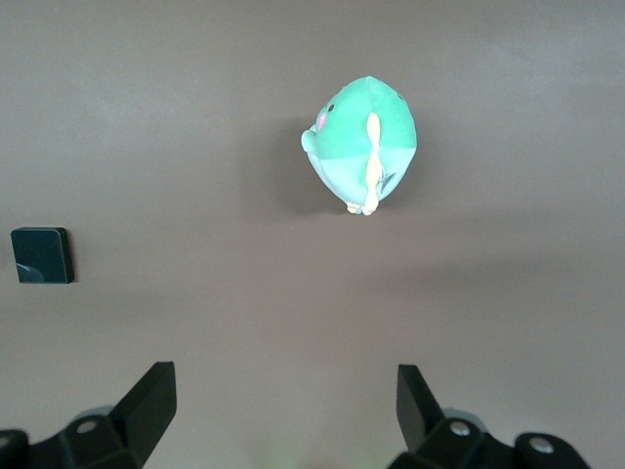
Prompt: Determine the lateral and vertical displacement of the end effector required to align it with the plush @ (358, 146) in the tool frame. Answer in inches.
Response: Go 2.1 in to the right and 4.8 in up.

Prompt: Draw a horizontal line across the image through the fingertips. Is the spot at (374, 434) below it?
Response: Yes.

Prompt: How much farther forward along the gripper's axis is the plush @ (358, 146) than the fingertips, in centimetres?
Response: Looks like 20.7 cm.

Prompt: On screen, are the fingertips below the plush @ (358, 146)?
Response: Yes.

